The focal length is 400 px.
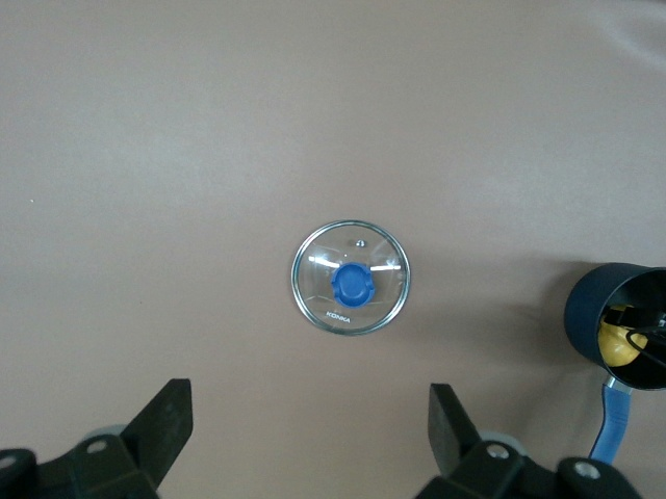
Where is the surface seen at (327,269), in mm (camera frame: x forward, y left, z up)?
(595, 13, -23)

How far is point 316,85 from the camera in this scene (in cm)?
56.7

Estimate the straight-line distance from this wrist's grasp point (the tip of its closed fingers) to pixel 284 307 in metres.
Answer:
0.441

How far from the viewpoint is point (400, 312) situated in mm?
607

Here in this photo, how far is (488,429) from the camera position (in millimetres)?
633

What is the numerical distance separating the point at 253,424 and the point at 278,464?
0.076 m

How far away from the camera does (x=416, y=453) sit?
0.633 metres

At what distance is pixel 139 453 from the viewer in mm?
114

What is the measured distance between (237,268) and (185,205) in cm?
11.7

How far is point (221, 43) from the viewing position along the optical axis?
21.89 inches

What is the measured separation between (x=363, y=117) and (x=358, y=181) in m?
0.090

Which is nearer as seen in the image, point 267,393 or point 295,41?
point 295,41

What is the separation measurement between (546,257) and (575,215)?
7.5 centimetres

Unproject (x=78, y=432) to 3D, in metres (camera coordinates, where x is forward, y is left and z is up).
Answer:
(0.611, 0.394, -0.274)

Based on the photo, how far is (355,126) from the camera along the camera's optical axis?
1.887 ft

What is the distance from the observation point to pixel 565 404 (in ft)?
2.076

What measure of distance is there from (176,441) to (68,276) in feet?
1.840

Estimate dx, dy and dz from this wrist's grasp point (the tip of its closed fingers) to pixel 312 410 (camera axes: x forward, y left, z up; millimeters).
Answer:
(455, 26, -178)

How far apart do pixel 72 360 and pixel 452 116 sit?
66.6 centimetres

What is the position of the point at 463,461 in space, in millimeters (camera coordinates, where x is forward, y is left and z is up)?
(105, -34, -55)

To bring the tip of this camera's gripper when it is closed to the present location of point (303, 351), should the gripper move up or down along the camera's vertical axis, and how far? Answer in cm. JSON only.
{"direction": "down", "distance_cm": 8.6}

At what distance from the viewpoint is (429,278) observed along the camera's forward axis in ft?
1.979

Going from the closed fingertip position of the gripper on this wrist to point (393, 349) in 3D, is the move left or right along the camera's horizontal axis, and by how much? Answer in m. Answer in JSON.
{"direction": "right", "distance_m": 0.098}

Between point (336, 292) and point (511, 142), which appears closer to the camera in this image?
point (336, 292)
